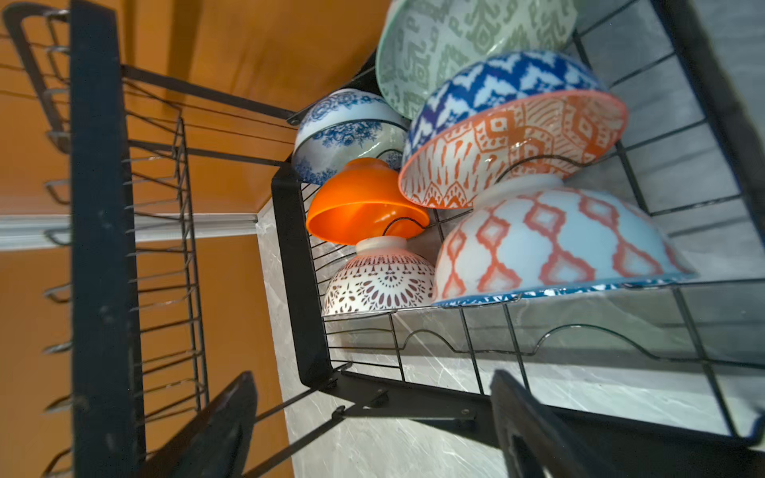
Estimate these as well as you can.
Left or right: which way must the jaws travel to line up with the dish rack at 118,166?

left

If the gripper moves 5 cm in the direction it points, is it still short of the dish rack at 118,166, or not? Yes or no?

yes

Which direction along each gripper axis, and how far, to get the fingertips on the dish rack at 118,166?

12.1 cm left / 5.6 cm up / 6.9 cm forward

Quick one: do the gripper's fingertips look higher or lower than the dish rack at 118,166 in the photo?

lower

